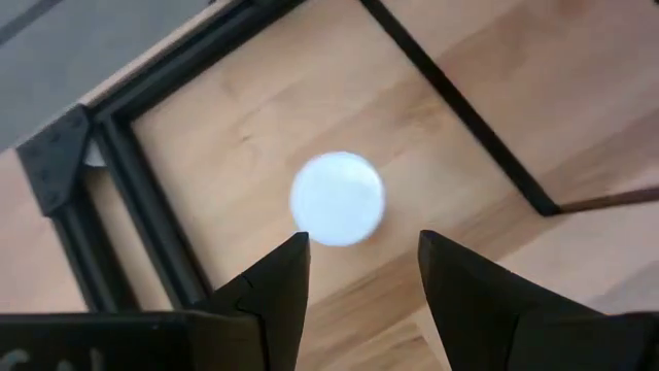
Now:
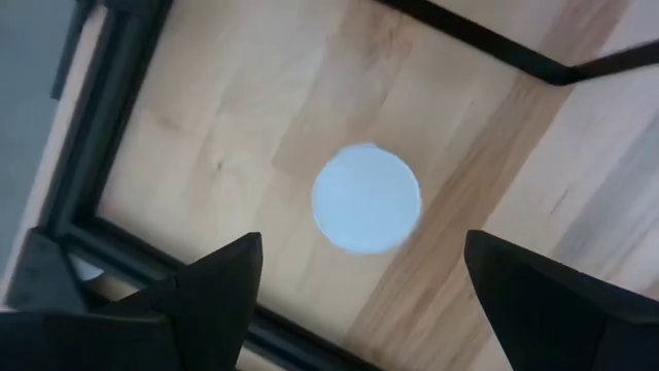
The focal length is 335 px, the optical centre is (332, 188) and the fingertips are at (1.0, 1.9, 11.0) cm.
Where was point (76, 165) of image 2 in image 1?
[144, 80]
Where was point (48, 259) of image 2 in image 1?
[76, 131]
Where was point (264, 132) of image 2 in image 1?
[293, 132]
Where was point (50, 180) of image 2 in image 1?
[115, 83]
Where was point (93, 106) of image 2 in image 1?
[186, 47]
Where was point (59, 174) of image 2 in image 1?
[124, 82]
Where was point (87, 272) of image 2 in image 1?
[93, 158]
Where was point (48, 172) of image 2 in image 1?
[119, 77]
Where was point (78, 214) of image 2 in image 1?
[118, 115]
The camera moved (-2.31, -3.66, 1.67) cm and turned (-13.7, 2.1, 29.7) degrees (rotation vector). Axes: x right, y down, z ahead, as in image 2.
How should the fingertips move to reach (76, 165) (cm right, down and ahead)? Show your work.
Match in image 1: (144, 80)
Lens distortion: small
Corrected for the turn = (144, 80) rotated by (13.7, -2.1, -29.7) degrees = (60, 110)
Shift in y = 110 - 165 = -55 px
Pixels from centre = 110 - 188 = -78 px
Depth = (focal length * move down - pixels from centre * move ahead) / shift = (335 * (-3.66) - (-78) * 1.67) / (-55) = (-1226.1 - (-130.26)) / (-55) = -1095.84 / (-55) = 19.9 cm
Right of the camera ~ -15.4 cm
Down from the camera ~ -1.4 cm
Offset = (right, down, depth) - fingertips = (-15.4, -1.4, 19.9) - (1.0, 1.9, 11.0) = (-16.4, -3.3, 8.9) cm
Would the fingertips close on that exact spot? no
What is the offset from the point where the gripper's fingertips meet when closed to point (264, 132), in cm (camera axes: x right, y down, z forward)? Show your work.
Match in image 1: (293, 132)
Lens distortion: small
Corrected for the turn = (293, 132) rotated by (13.7, -2.1, -29.7) degrees = (233, 80)
Shift in y = 80 - 132 = -52 px
Pixels from centre = 80 - 188 = -108 px
Depth = (focal length * move down - pixels from centre * move ahead) / shift = (335 * (-3.66) - (-108) * 1.67) / (-52) = (-1226.1 - (-180.36)) / (-52) = -1045.74 / (-52) = 20.1 cm
Right of the camera = (x - centre x) * depth / focal length = (264 - 332) * 20.1 / 335 = -4.1 cm
Down from the camera = (y - centre y) * depth / focal length = (132 - 188) * 20.1 / 335 = -3.4 cm
Offset = (right, down, depth) - fingertips = (-4.1, -3.4, 20.1) - (1.0, 1.9, 11.0) = (-5.1, -5.3, 9.1) cm
Would the fingertips close on that exact spot? no
